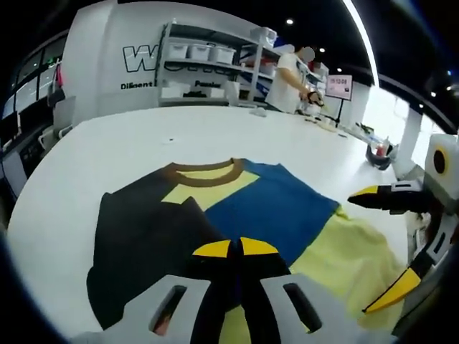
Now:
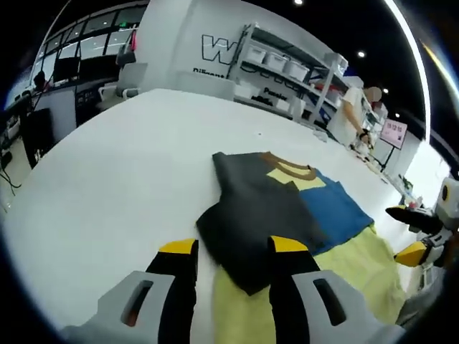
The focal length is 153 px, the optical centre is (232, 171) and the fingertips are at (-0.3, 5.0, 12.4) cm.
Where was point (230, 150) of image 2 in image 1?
[132, 177]
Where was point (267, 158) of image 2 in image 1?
[168, 174]
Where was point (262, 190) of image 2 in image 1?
[151, 227]
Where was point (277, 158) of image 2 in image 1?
[184, 166]
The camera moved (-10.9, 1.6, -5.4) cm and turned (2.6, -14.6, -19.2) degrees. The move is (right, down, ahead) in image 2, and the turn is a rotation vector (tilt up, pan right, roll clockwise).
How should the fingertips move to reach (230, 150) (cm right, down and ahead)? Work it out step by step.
In image 1: (132, 177)
Lens distortion: too large to triangulate
Depth ≈ 29.4 cm
Right of the camera = (x − centre x) × depth / focal length = (230 − 232) × 29.4 / 153 = -0.4 cm
Down from the camera = (y − centre y) × depth / focal length = (150 − 171) × 29.4 / 153 = -4.0 cm
Offset = (right, down, depth) − fingertips = (-0.4, -4.0, 29.4) − (-0.3, 5.0, 12.4) = (-0.1, -9.0, 17.0) cm
Would closing now pinch that exact spot? no
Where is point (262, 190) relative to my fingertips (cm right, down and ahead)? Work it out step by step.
In image 1: (151, 227)
Lens distortion: too large to triangulate
Depth ≈ 20.5 cm
Right of the camera = (x − centre x) × depth / focal length = (262 − 232) × 20.5 / 153 = 4.0 cm
Down from the camera = (y − centre y) × depth / focal length = (190 − 171) × 20.5 / 153 = 2.5 cm
Offset = (right, down, depth) − fingertips = (4.0, 2.5, 20.5) − (-0.3, 5.0, 12.4) = (4.3, -2.5, 8.1) cm
Would closing now pinch that exact spot? no
